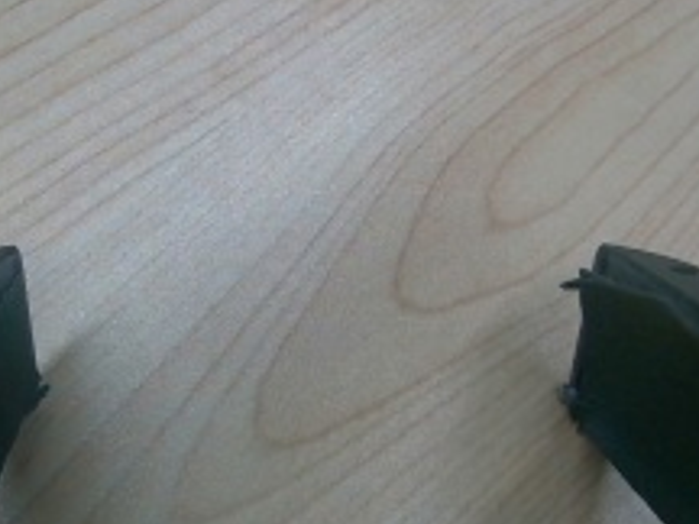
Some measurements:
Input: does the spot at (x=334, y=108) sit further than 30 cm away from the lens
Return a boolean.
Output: false
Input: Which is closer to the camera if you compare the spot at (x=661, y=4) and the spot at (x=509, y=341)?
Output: spot at (x=509, y=341)
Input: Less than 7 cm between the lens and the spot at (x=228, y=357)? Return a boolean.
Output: false
